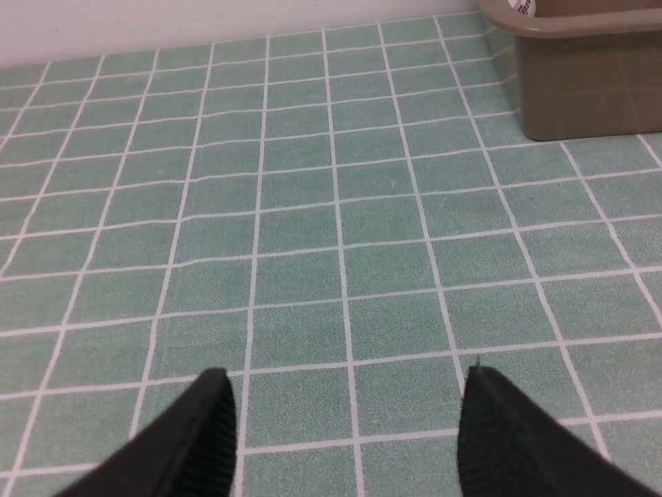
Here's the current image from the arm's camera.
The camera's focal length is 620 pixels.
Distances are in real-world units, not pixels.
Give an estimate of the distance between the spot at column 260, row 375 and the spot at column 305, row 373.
21 millimetres
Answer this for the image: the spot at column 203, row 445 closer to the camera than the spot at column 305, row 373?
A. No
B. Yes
B
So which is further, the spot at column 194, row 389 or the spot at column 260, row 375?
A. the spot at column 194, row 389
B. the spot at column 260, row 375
B
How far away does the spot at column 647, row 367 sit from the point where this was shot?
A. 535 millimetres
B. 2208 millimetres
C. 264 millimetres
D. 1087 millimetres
C
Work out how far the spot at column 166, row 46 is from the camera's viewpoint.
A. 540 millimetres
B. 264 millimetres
A
